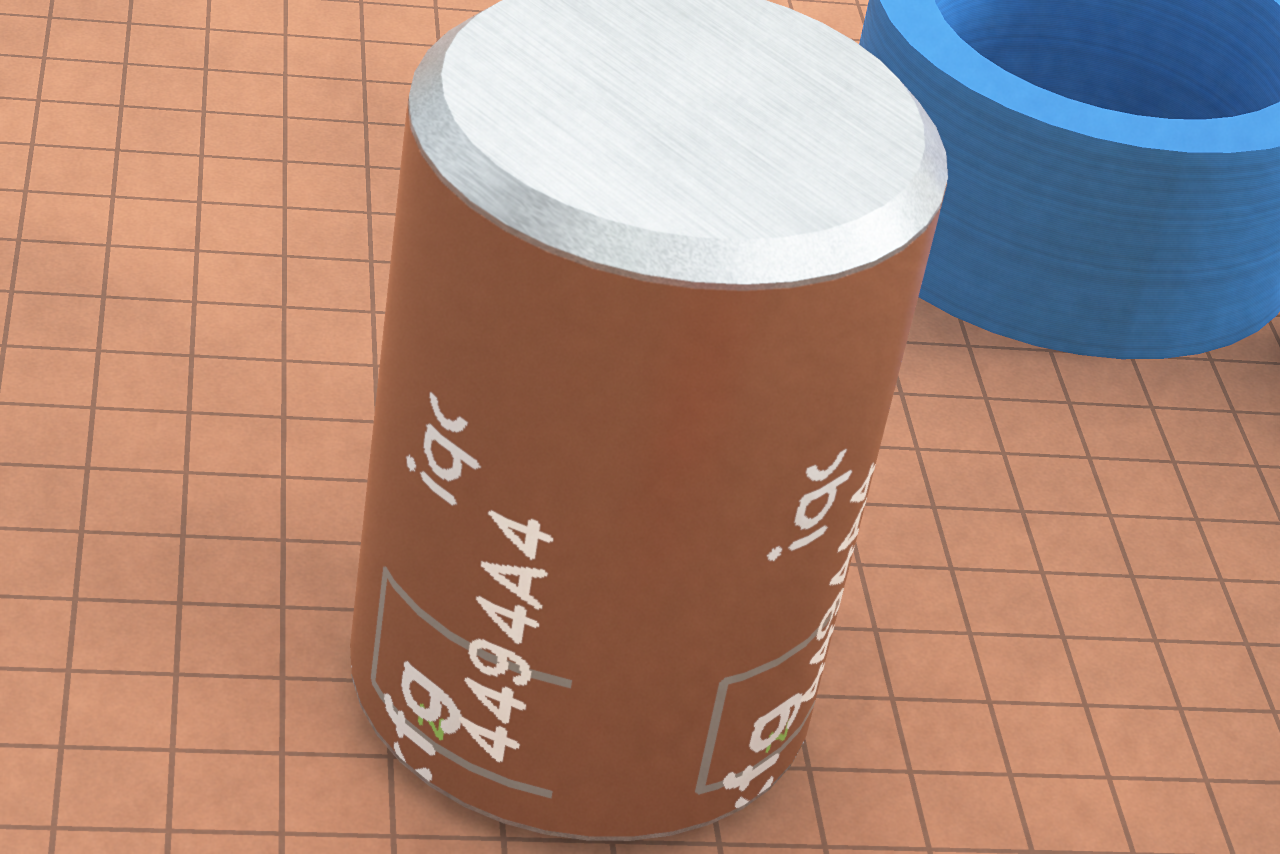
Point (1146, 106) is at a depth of 583mm.
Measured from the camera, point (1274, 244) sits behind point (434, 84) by 163mm.
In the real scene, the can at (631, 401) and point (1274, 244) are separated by 216mm, point to point.
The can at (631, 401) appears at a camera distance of 348mm.
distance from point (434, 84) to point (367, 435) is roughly 125mm
